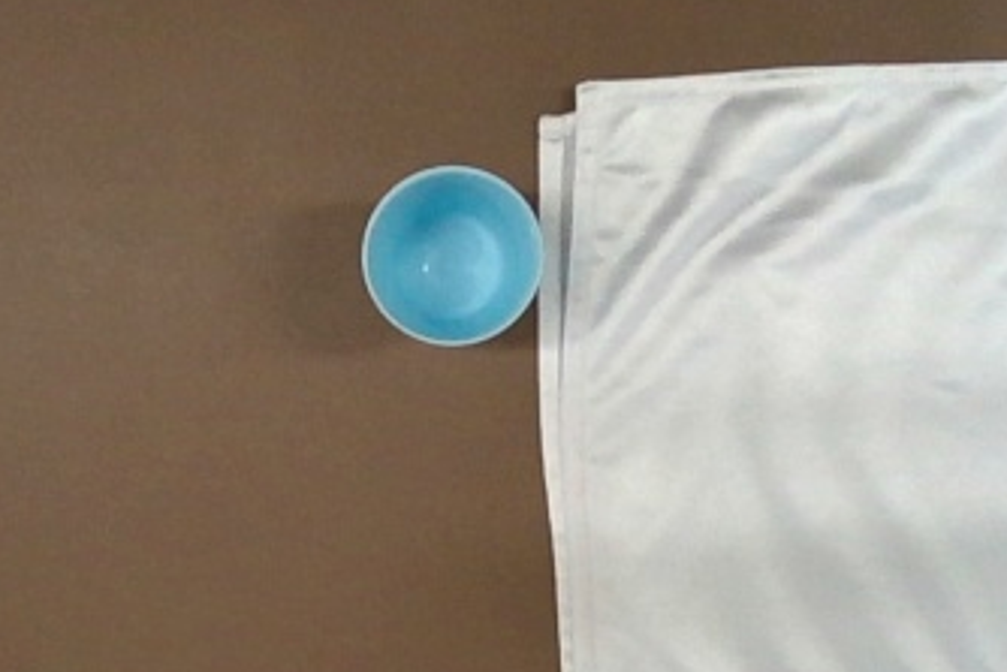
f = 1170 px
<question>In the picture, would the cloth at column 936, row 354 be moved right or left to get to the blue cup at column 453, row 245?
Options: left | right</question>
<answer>left</answer>
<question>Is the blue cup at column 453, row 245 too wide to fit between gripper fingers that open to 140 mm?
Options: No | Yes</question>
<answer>No</answer>
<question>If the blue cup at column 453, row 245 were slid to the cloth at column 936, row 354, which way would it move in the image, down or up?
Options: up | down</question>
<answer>down</answer>
